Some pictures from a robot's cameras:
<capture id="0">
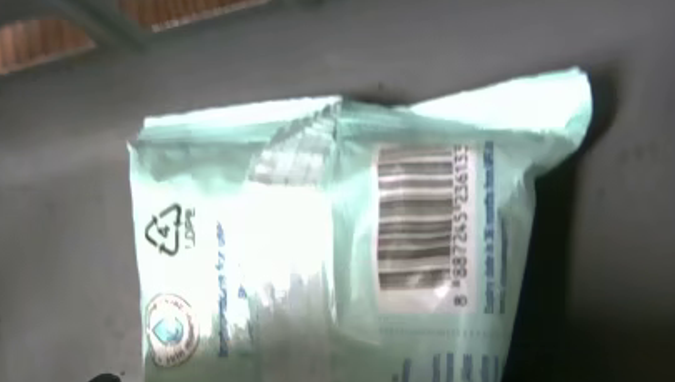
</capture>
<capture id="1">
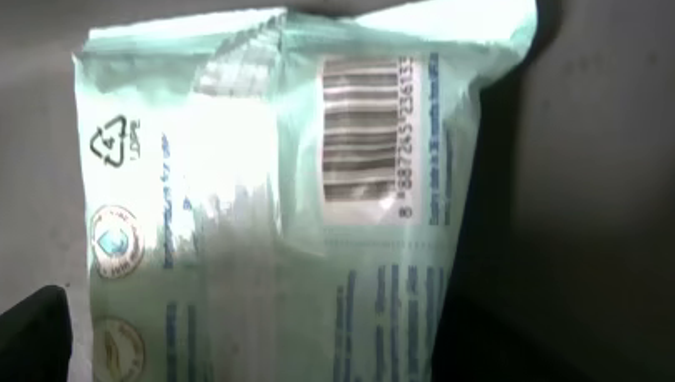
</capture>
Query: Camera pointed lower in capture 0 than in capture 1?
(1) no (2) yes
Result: 1
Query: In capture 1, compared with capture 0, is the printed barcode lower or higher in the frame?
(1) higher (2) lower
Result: 1
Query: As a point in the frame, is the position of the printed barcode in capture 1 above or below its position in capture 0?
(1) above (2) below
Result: 1
